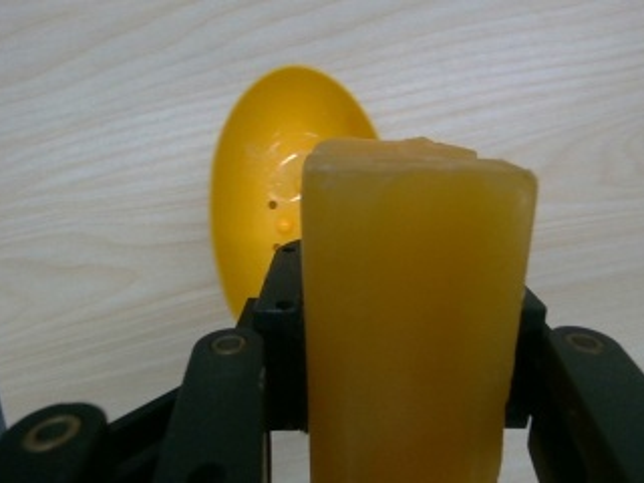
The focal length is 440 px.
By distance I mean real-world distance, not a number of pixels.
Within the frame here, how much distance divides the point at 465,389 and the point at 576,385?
0.018 m

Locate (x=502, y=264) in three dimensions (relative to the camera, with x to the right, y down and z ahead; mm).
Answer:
(29, 4, 68)

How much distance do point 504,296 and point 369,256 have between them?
23 mm

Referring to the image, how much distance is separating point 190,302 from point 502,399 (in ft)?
0.621

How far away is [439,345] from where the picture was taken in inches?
2.79

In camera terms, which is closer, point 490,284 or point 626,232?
point 490,284

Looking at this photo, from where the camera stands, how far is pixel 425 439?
0.249 ft

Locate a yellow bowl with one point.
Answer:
(260, 172)

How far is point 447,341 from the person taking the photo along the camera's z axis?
0.232 ft

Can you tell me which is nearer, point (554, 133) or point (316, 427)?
point (316, 427)

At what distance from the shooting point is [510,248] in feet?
0.221

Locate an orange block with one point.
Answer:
(415, 302)

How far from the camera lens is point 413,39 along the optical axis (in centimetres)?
22.7

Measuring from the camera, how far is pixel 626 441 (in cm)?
5.1

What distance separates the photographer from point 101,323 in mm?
236

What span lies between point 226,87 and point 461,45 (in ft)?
0.413

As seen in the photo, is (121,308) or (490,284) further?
(121,308)

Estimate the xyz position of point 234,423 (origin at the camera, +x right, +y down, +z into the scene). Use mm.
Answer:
(-11, 24, 58)

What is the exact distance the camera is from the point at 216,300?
0.236 meters
